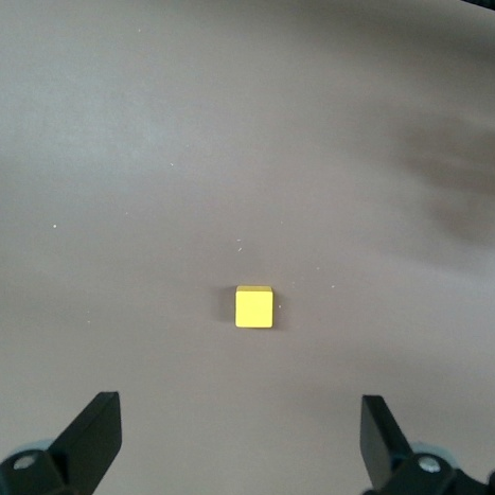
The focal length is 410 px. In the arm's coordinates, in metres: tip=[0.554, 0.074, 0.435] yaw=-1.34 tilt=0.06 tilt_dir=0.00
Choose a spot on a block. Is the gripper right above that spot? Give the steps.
Block: at (253, 301)
Going straight down, the gripper lands at: (257, 279)
Error right in the image ≈ -0.005 m
Error up in the image ≈ -0.024 m
Image right, in the arm's axes = (cos(yaw), sin(yaw)) = (cos(-1.34), sin(-1.34)) = (0.229, -0.973)
Image up, in the arm's axes = (-sin(yaw), cos(yaw)) = (0.973, 0.229)
Move = error right * image right + error up * image up = -0.005 * (0.229, -0.973) + (-0.024) * (0.973, 0.229) = (-0.024, -0.001) m
New position = tip + move = (0.554, 0.074) + (-0.024, -0.001) = (0.530, 0.073) m
Distance to move = sqrt((-0.024)^2 + (-0.001)^2) = 0.024 m
Lined up (within 0.02 m)? 0.024 >= 0.02, so no
